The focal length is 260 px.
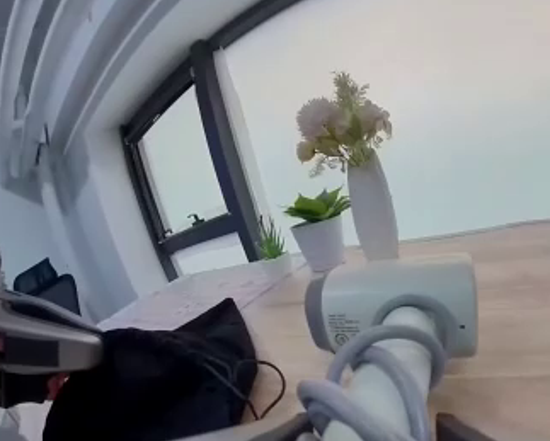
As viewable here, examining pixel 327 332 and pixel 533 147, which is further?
pixel 533 147

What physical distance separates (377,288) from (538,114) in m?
0.982

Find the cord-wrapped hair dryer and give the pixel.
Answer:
[397, 300]

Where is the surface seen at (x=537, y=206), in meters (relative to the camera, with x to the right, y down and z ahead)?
(0.872, -0.113, 0.601)

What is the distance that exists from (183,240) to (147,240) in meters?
0.345

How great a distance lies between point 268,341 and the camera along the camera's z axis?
29.9 cm

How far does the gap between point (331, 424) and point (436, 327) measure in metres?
0.075

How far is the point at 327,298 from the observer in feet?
0.482

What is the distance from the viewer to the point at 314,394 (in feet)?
0.253

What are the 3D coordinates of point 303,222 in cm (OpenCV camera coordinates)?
(5.5, 0.3, 51.3)

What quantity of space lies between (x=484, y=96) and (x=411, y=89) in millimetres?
258

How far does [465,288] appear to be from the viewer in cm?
10.1

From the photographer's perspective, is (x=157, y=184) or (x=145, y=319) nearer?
(x=145, y=319)

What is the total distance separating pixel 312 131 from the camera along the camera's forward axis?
41.0 cm

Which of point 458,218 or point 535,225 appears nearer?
point 535,225

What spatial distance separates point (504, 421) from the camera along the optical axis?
7.4 centimetres

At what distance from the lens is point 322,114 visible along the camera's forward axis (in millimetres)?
391

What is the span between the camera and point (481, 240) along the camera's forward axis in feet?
1.223
